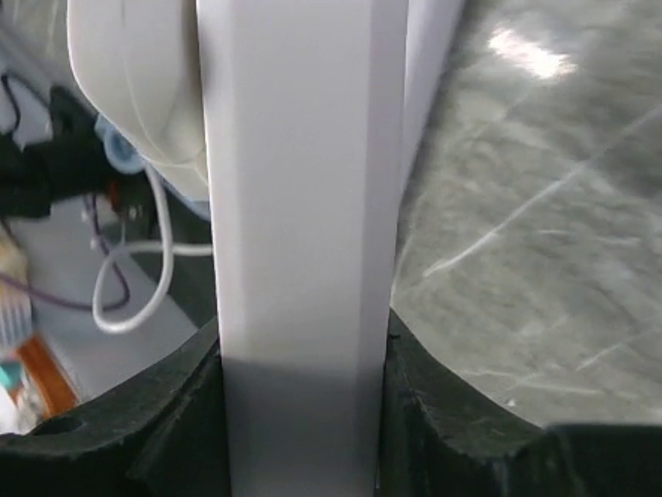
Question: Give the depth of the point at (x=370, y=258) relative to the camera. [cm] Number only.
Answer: 9.6

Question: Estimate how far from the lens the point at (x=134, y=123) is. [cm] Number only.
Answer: 8.6

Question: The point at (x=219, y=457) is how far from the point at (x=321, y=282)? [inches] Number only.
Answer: 1.6

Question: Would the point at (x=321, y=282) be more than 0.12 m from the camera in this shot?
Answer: No

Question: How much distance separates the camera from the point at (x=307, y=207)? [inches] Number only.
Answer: 3.6

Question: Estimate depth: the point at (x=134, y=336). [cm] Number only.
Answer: 68.6

